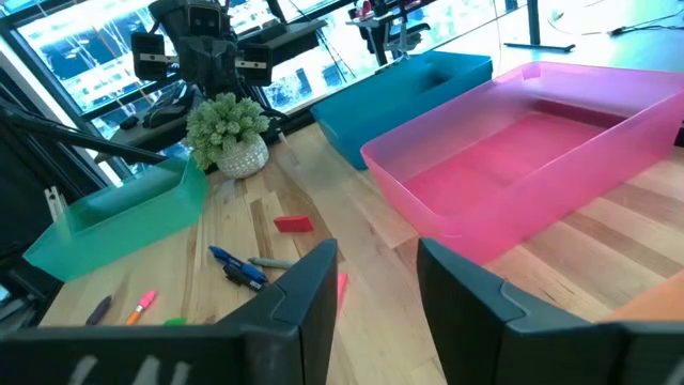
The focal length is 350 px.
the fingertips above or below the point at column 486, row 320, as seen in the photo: above
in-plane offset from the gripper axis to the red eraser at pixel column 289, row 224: 8.4 centimeters to the left, then 12.9 centimeters down
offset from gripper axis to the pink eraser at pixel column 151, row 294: 25.0 centimeters to the left, then 20.4 centimeters down
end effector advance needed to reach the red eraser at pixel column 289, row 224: 28.8 centimeters
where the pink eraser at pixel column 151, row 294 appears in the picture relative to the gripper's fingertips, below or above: below
